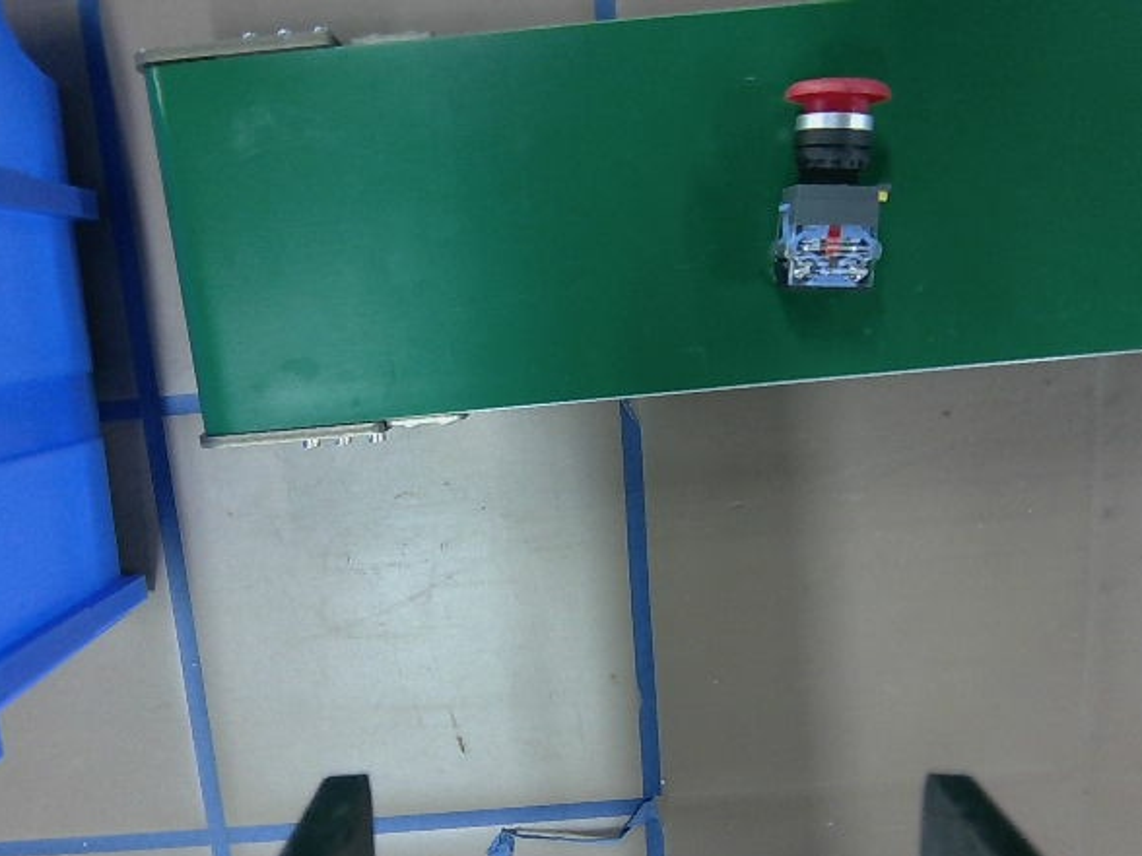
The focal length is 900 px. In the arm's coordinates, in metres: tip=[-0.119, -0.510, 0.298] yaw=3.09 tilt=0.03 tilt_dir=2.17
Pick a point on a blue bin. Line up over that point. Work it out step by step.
Blue bin: at (43, 587)
Where the gripper would land: (603, 499)
Error right in the picture ≈ -0.247 m
Error up in the picture ≈ -0.021 m
Picture right, in the arm's axes = (cos(yaw), sin(yaw)) = (cos(3.09), sin(3.09)) = (-0.999, 0.052)
Picture up, in the arm's axes = (-sin(yaw), cos(yaw)) = (-0.052, -0.999)
Move = error right × picture right + error up × picture up = -0.247 × (-0.999, 0.052) + (-0.021) × (-0.052, -0.999) = (0.248, 0.008) m
Goal = tip + move = (-0.119, -0.510) + (0.248, 0.008) = (0.129, -0.502) m
Length of the move = √(0.248² + 0.008²) = 0.248 m
Lined up already (within 0.02 m)? 0.248 ≥ 0.02, so no
